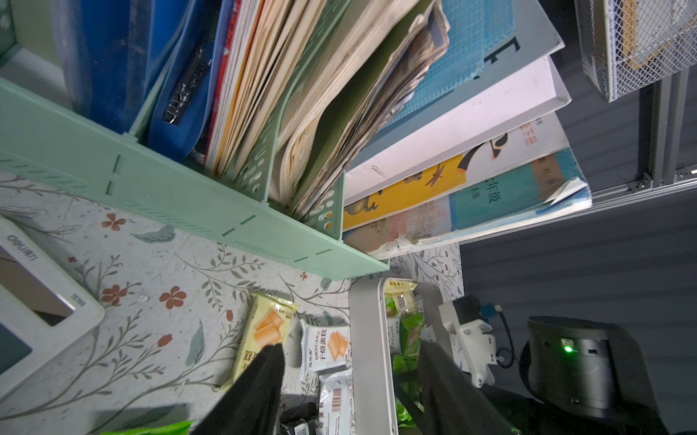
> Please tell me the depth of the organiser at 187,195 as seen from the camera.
Its depth is about 0.165 m.
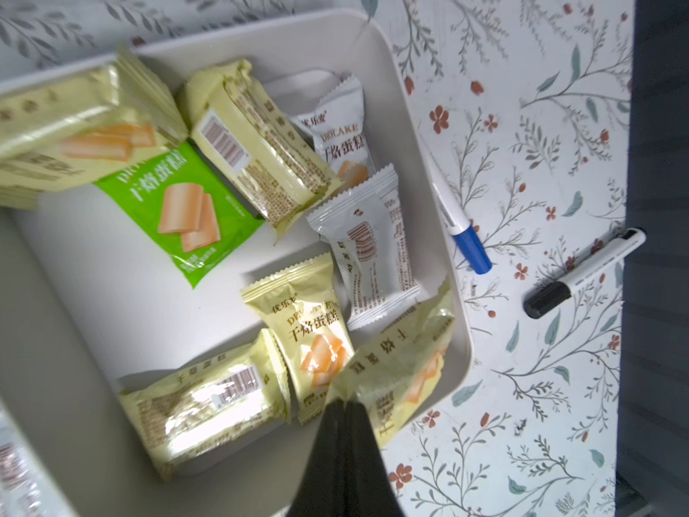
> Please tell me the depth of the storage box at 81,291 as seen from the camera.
Its depth is about 0.149 m.
